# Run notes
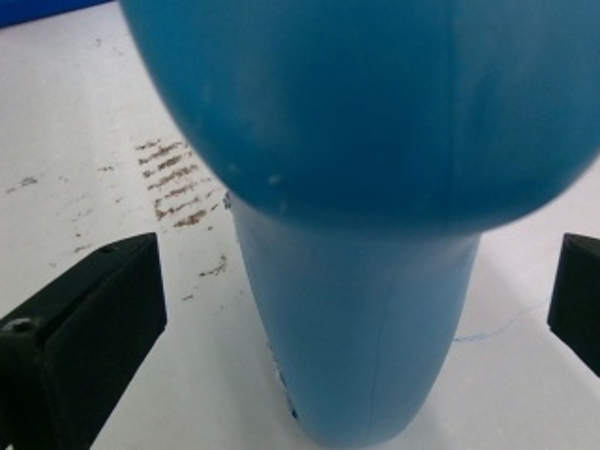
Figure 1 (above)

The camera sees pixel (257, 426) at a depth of 153 millimeters.
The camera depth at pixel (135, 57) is 303 millimeters.
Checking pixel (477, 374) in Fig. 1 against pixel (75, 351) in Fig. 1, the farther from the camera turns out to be pixel (477, 374) in Fig. 1.
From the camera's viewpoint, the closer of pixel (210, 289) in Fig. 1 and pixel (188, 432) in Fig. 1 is pixel (188, 432) in Fig. 1.
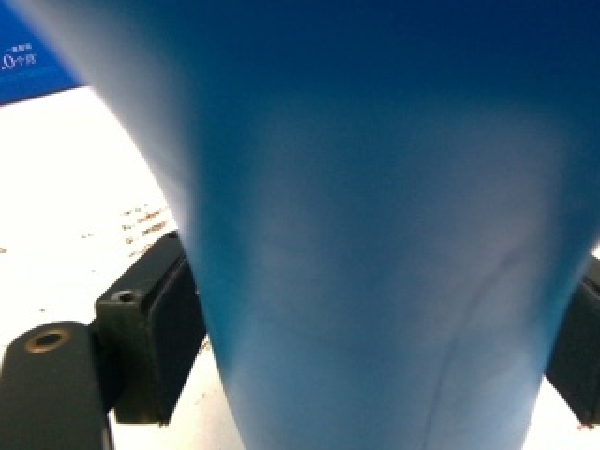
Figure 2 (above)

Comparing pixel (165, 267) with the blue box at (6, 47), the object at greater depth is the blue box at (6, 47).
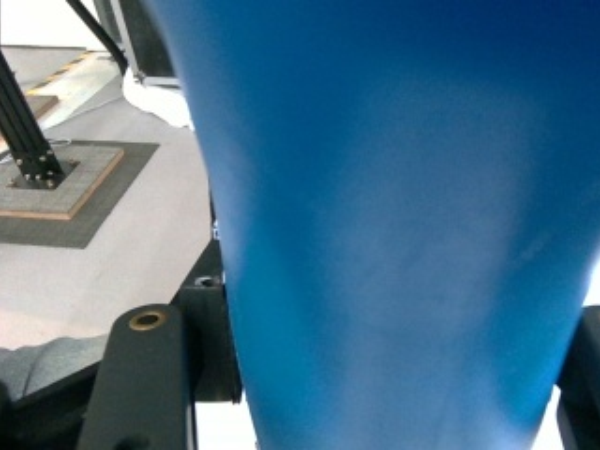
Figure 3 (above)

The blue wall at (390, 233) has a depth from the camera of 50 millimeters.
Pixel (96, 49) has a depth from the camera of 2682 millimeters.
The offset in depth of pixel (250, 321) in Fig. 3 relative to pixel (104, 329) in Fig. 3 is -991 millimeters.
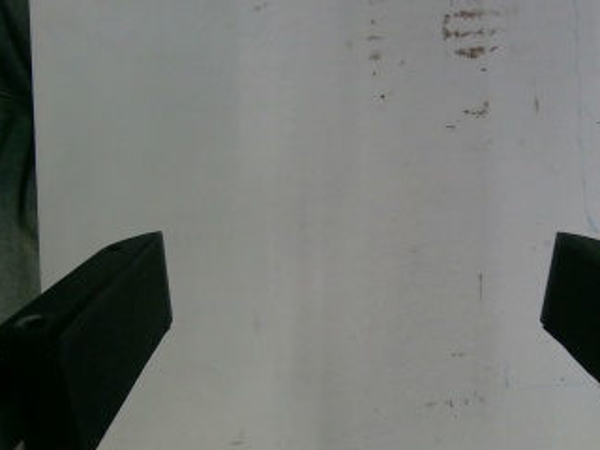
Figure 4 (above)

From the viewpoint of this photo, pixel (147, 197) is 223 millimeters away.
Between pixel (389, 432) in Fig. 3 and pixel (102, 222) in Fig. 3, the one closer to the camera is pixel (389, 432) in Fig. 3.
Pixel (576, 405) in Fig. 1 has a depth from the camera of 146 millimeters.
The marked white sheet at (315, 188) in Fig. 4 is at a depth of 223 millimeters.
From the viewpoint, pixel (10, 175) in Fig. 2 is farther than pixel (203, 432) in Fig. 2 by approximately 126 millimeters.
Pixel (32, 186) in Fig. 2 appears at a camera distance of 253 millimeters.
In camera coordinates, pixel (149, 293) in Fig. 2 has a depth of 73 millimeters.
